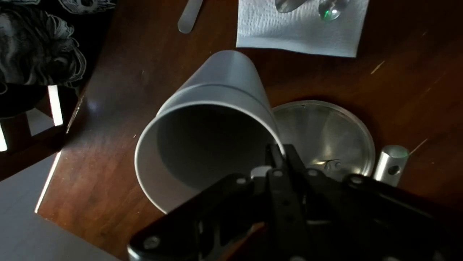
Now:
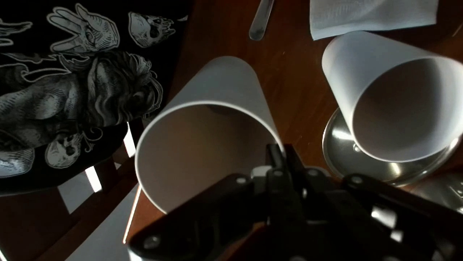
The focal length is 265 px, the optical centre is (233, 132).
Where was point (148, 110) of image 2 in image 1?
[70, 79]
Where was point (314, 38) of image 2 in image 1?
[237, 45]
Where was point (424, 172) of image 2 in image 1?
hidden
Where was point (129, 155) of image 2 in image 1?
[56, 124]
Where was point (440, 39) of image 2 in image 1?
[359, 74]
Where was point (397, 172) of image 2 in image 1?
hidden
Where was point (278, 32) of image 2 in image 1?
[207, 30]
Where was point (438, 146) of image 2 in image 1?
hidden
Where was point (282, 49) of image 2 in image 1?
[209, 48]
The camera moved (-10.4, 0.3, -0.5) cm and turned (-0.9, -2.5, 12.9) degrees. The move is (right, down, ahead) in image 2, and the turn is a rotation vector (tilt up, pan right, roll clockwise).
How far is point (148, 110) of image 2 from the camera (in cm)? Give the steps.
In image 1: (70, 79)
Lens distortion: small
Corrected for the turn = (70, 79) rotated by (0.9, 2.5, -12.9) degrees = (77, 112)
Shift in x = 77 − 148 = -71 px
Pixels from centre = 77 − 233 = -156 px
Depth = (focal length × move right − pixels from centre × move ahead) ÷ shift = (265 × (-10.4) − (-156) × (-0.5)) ÷ (-71) = (-2756 − 78) ÷ (-71) = -2834 ÷ (-71) = 39.9 cm
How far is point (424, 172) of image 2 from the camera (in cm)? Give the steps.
In image 1: hidden, so can't triangulate
Depth ≈ 41.6 cm
